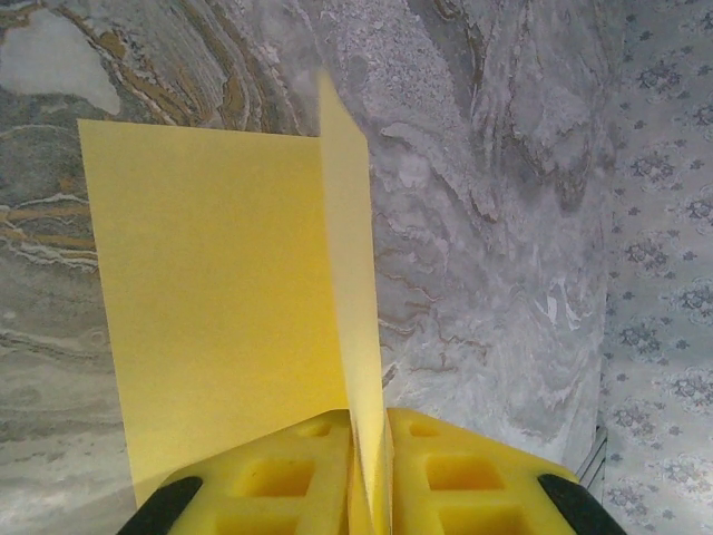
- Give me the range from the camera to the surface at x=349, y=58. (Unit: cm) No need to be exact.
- The z-distance from the camera to the surface at x=349, y=58 is 16 cm.
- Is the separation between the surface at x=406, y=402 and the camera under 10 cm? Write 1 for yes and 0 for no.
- 0
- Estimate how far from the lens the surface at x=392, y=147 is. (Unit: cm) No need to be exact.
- The estimated depth of the surface at x=392, y=147 from the camera is 18 cm.
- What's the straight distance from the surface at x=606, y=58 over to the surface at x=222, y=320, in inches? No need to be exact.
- The segment joining the surface at x=606, y=58 and the surface at x=222, y=320 has a length of 20 in.
